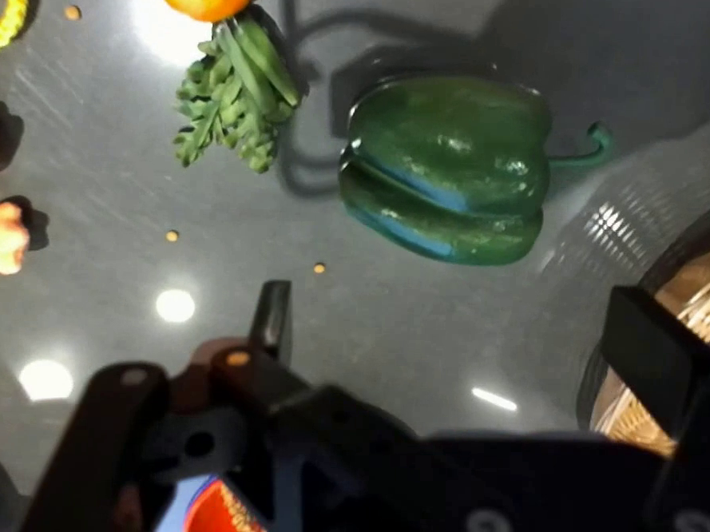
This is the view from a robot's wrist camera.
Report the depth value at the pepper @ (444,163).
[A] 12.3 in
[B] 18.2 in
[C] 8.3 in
C
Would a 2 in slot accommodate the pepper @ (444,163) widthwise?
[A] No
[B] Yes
A
